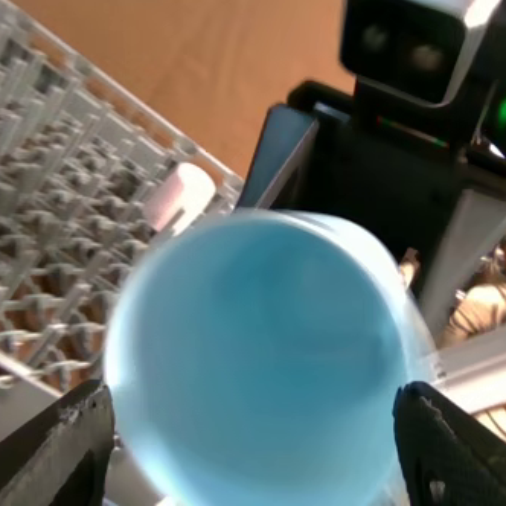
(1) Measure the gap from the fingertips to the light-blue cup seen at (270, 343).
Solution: approx. 0.046 metres
